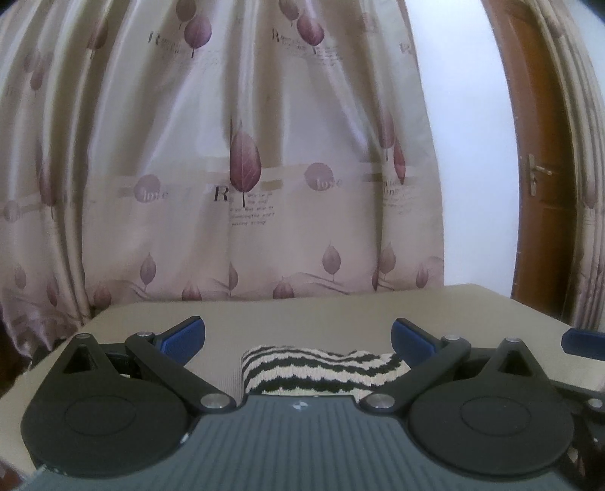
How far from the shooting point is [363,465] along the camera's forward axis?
0.134ft

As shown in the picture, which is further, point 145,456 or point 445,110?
point 445,110

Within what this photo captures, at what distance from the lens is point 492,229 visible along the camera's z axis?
849mm

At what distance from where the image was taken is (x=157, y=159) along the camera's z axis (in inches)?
25.65

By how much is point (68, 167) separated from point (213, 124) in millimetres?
428

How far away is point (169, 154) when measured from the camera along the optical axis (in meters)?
0.659

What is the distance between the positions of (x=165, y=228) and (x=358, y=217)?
0.530m

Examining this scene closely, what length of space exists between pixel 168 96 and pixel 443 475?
844mm

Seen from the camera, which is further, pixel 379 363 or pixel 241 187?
pixel 241 187

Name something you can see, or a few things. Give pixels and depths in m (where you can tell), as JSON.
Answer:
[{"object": "brown door", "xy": [537, 151]}, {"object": "beige table", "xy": [303, 313], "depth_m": 0.663}]

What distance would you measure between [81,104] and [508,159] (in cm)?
143.7

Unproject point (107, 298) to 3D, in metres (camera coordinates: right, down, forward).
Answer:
(-0.549, 0.124, 0.666)

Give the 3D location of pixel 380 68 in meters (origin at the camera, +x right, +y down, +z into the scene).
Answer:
(0.225, -0.512, 0.625)

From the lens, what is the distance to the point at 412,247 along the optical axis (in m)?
0.783

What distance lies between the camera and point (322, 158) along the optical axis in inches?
28.23

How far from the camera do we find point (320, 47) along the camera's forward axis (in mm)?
674

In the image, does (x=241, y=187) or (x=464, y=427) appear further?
(x=241, y=187)

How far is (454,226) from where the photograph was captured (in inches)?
32.31
